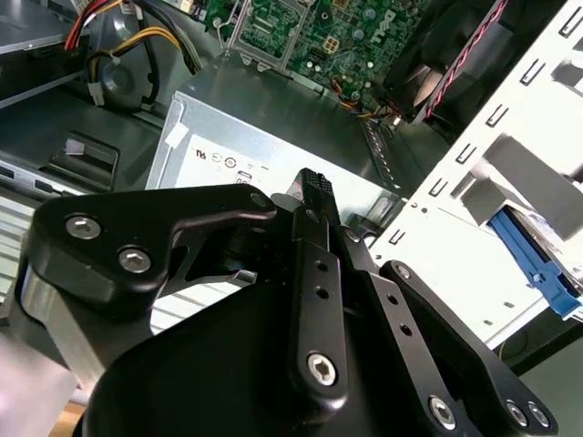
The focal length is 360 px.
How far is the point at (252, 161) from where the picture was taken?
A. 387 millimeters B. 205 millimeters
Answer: B. 205 millimeters
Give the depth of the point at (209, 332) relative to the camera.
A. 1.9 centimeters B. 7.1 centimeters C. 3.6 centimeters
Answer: B. 7.1 centimeters
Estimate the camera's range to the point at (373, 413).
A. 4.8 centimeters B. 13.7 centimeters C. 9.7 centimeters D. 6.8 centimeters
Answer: D. 6.8 centimeters
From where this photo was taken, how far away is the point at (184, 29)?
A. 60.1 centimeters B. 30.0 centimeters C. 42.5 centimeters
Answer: B. 30.0 centimeters
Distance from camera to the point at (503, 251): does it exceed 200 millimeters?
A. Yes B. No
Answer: A. Yes
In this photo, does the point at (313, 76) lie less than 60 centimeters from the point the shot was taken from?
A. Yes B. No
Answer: A. Yes
